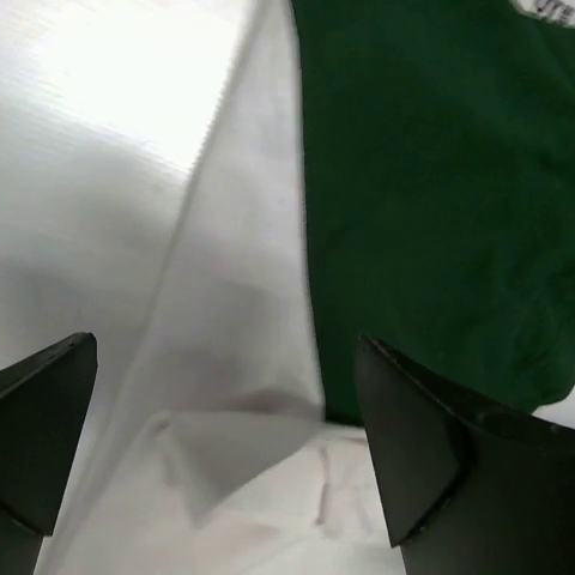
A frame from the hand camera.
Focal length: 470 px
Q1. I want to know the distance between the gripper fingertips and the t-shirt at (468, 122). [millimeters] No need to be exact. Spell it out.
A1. one hundred seventy-two millimetres

